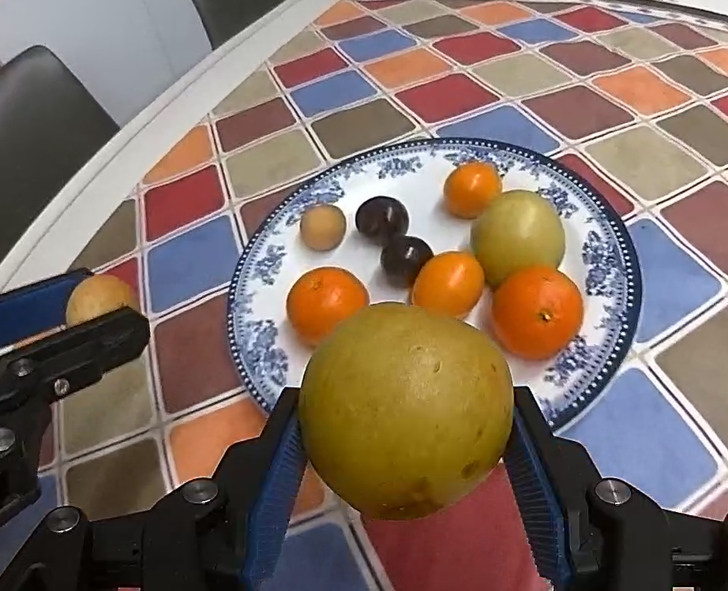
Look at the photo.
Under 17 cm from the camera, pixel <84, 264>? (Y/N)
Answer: N
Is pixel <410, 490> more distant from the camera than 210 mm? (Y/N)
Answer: N
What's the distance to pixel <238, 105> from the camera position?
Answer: 43.8 cm
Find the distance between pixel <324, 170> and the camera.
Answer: 33.9 cm
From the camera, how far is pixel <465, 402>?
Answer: 9.5 cm
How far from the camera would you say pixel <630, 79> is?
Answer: 34.5 cm
